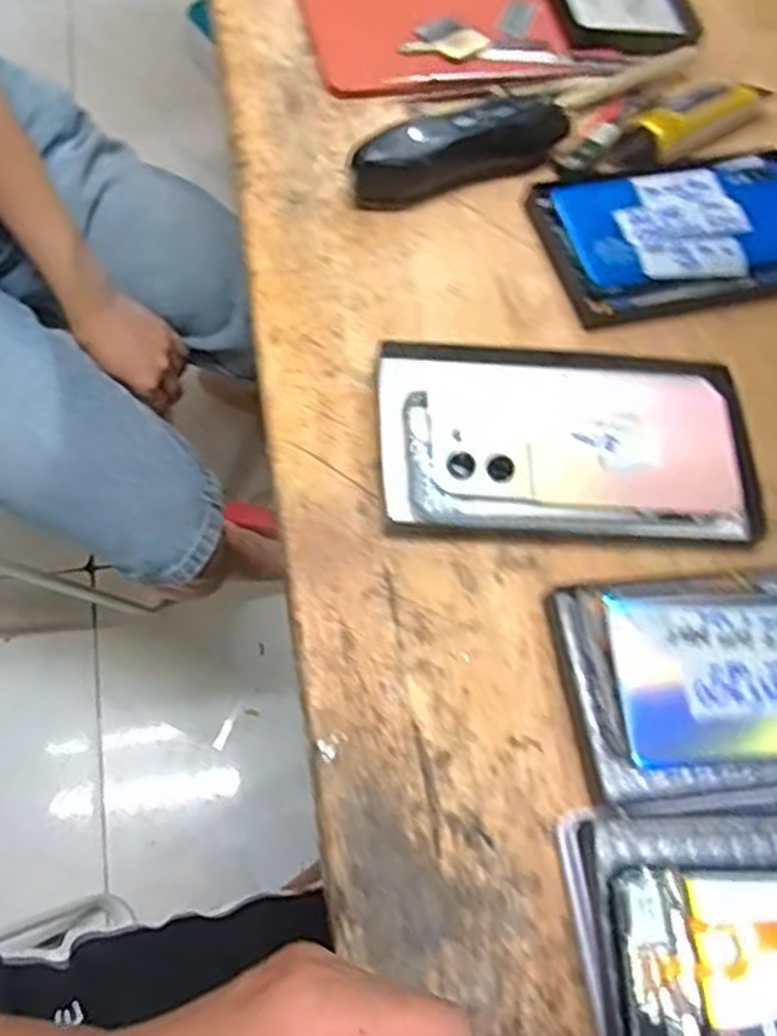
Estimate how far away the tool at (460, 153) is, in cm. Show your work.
Edges: (351, 182), (569, 116)
Real size parallel to the image plane ≈ 13.3 cm
Apparent size = √((569 - 351)² + (182 - 116)²) = 228 px
Focal length ≈ 810 px
Depth = focal length × real size / apparent size = 810 × 13.3 / 228 = 47.2 cm
